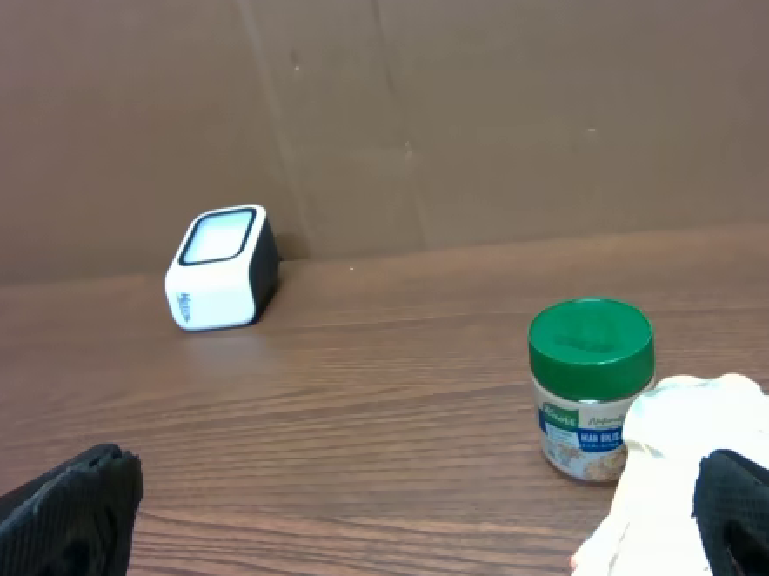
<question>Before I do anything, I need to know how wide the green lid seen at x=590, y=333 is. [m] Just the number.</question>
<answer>0.062</answer>
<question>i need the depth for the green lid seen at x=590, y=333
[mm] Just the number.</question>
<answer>303</answer>
